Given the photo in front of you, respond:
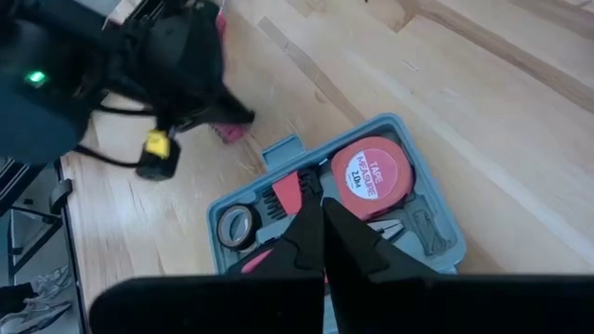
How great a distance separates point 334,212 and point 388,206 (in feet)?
0.460

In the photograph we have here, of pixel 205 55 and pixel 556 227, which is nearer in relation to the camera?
pixel 556 227

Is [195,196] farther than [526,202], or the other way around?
[195,196]

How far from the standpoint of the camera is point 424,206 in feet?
0.718

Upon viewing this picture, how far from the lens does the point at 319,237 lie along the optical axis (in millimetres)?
75

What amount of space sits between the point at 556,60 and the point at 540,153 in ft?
0.234

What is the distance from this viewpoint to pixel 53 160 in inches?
8.02

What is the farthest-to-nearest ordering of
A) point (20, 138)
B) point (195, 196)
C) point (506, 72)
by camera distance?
point (195, 196), point (506, 72), point (20, 138)

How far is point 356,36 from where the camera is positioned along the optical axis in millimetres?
303

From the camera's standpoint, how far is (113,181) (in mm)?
436

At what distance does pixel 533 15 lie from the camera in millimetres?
231

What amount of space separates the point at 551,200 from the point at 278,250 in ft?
0.707

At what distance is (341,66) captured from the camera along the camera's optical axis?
0.302 meters

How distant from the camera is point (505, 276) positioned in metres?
0.037

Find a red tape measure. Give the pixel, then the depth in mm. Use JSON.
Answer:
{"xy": [371, 179], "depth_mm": 228}

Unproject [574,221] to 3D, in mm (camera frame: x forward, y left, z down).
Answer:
(189, -176, 34)

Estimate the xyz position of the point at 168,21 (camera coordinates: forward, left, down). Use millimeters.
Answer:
(232, 99, -114)

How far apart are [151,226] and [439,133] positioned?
0.337 metres
